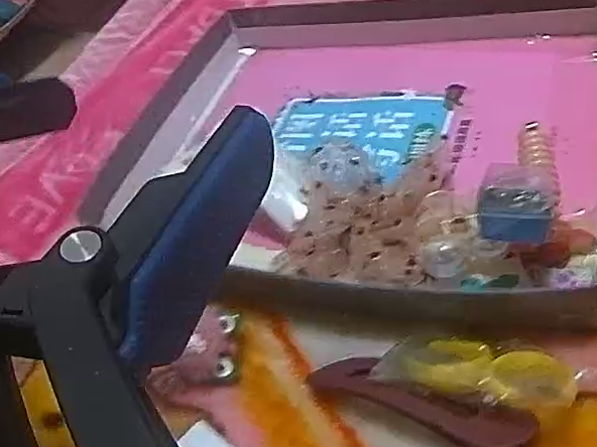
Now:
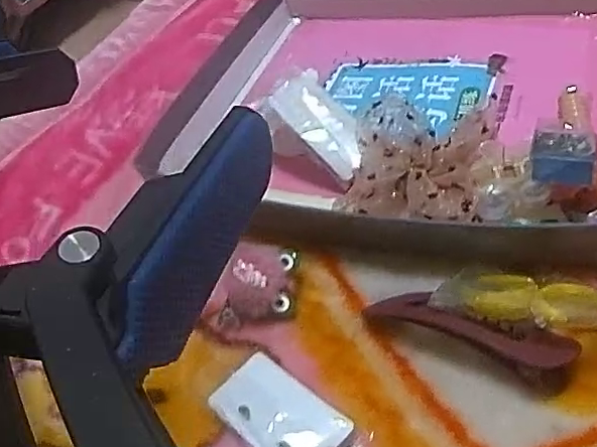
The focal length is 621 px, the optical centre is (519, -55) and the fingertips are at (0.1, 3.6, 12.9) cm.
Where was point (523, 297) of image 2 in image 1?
[473, 371]
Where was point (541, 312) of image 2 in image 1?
[491, 390]
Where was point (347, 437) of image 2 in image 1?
out of view
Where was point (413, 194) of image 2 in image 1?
[356, 251]
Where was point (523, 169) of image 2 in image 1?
[474, 224]
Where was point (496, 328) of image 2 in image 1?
[446, 403]
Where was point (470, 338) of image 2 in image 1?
[416, 417]
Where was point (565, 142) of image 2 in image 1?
[516, 197]
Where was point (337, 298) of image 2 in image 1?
[281, 362]
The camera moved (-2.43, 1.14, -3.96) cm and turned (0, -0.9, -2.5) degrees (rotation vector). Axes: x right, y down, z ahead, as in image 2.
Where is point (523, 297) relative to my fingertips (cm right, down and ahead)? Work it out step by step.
Match in image 1: (473, 371)
Lens distortion: too large to triangulate
Estimated depth ≈ 24.2 cm
Right of the camera ≈ 0.2 cm
Down from the camera ≈ 15.5 cm
Offset = (right, down, depth) − fingertips = (0.2, 15.5, 24.2) − (0.1, 3.6, 12.9) = (0.1, 11.9, 11.3) cm
If I closed now, would that point be between the fingertips? no
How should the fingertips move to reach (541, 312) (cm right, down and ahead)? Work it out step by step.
Match in image 1: (491, 390)
Lens distortion: too large to triangulate
Estimated depth ≈ 23.2 cm
Right of the camera ≈ 0.9 cm
Down from the camera ≈ 15.7 cm
Offset = (right, down, depth) − fingertips = (0.9, 15.7, 23.2) − (0.1, 3.6, 12.9) = (0.8, 12.1, 10.3) cm
If I closed now, would that point be between the fingertips? no
